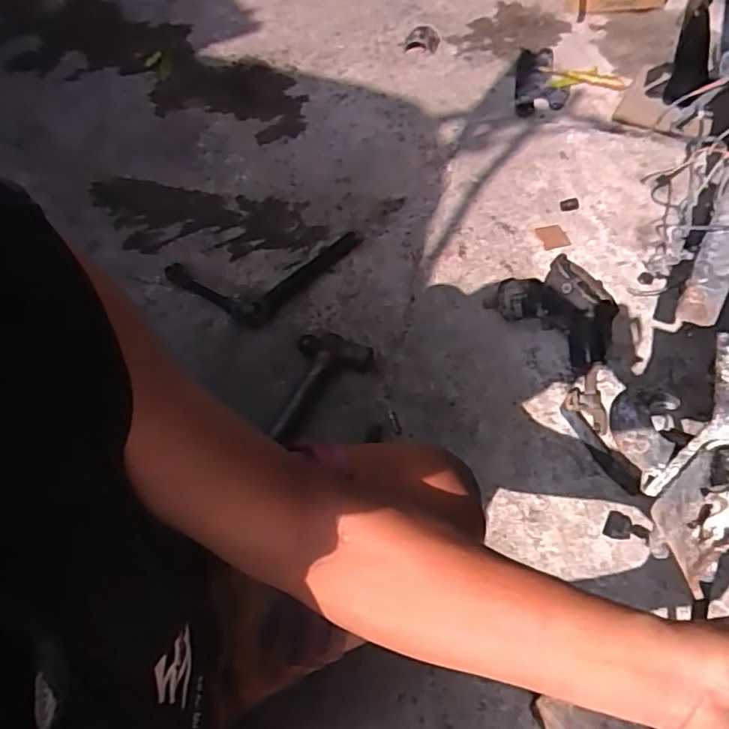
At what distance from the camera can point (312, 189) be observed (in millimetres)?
1138

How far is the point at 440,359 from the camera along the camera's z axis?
0.881 m

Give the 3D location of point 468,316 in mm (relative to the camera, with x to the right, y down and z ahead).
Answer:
(165, -77, 927)

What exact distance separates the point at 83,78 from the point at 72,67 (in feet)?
0.186

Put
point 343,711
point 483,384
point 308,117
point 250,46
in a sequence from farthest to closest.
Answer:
point 250,46 → point 308,117 → point 483,384 → point 343,711

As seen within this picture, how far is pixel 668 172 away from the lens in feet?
3.560

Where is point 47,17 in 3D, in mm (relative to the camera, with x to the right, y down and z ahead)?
(-810, -886, 1490)

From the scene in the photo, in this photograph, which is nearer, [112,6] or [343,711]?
[343,711]

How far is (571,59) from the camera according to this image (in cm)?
137.5

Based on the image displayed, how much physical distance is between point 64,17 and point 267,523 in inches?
65.45

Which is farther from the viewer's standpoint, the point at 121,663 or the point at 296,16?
the point at 296,16

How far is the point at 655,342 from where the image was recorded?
0.910 metres

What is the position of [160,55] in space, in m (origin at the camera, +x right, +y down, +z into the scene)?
(-0.476, -0.723, 1.364)

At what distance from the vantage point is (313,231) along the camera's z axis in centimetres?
108.1

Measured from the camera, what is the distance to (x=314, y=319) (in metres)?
0.972

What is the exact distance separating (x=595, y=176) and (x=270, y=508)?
1.005 meters

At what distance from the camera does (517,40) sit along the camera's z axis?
1413 mm

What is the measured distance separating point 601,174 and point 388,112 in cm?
46.4

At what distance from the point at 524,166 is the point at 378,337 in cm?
46.0

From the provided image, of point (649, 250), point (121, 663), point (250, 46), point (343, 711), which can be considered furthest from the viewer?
point (250, 46)

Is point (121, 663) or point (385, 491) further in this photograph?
point (385, 491)

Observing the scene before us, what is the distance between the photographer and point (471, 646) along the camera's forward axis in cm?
36.5

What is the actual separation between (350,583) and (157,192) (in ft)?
3.237
